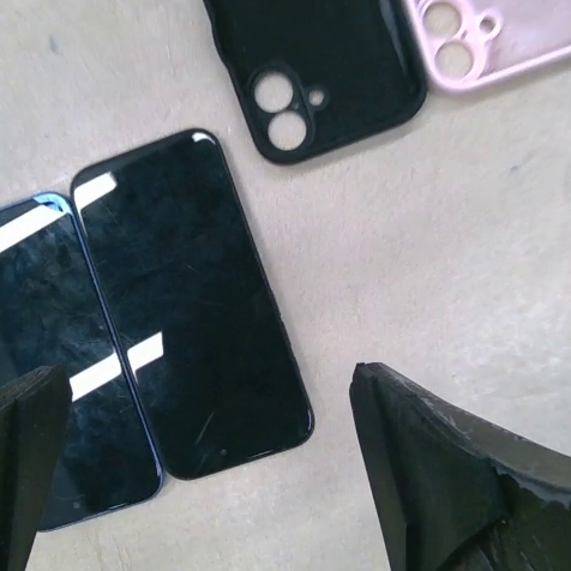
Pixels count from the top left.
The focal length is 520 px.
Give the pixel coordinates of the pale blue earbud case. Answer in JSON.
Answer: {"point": null}
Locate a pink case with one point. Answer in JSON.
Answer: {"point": [509, 31]}
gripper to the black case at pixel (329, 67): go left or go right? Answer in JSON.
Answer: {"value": "right"}
